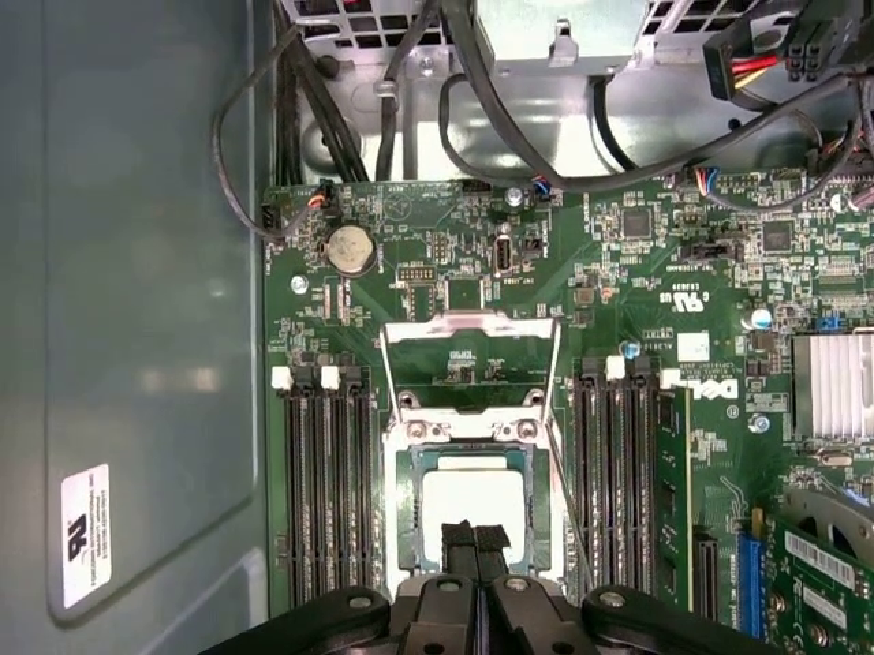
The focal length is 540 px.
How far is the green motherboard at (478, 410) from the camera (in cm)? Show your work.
True size: about 22.6 cm
Edge pixels: (268, 410), (796, 410)
Apparent size = 796 - 268 = 528 px
Depth = focal length * true size / apparent size = 540 * 22.6 / 528 = 23.1 cm
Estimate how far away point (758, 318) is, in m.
0.22
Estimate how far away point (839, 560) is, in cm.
16.9
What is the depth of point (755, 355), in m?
0.23
